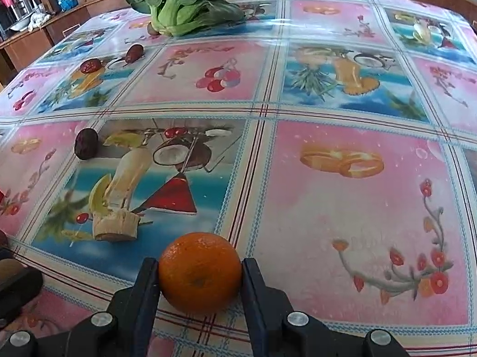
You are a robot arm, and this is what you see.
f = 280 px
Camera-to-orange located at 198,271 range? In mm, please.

Maybe 103 millimeters.

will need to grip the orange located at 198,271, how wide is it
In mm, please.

About 33 millimeters.

